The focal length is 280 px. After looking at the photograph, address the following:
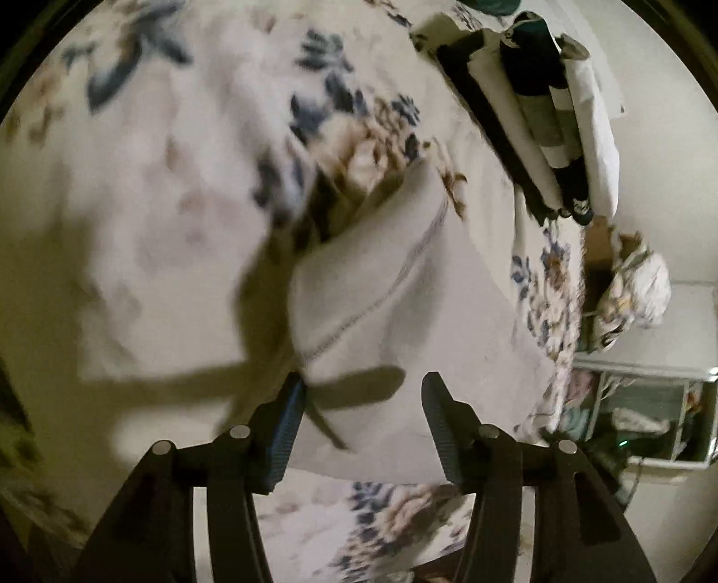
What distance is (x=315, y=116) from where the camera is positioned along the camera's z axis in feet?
0.449

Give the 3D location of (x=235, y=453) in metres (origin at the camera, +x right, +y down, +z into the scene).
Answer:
(-0.036, 0.047, 0.065)

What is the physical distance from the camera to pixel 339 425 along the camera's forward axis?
0.427 feet

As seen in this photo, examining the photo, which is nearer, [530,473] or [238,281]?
[530,473]

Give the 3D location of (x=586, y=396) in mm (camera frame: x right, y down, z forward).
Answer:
(1989, 892, 1676)

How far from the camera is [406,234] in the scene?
0.420 feet

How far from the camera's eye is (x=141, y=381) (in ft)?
0.307

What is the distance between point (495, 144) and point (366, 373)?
326mm

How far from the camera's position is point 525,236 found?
0.316m

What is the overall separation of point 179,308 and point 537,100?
36.3cm

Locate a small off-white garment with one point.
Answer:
(405, 315)

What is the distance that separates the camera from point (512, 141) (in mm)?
273

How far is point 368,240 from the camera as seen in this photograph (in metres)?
0.122

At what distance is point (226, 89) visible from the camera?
100 mm

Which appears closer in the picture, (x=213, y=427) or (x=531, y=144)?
(x=213, y=427)

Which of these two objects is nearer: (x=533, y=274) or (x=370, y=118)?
(x=370, y=118)

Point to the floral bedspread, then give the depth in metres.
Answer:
[155,202], 0.091 metres

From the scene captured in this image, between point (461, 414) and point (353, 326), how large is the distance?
0.196 ft

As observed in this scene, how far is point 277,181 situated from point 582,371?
8.886 ft
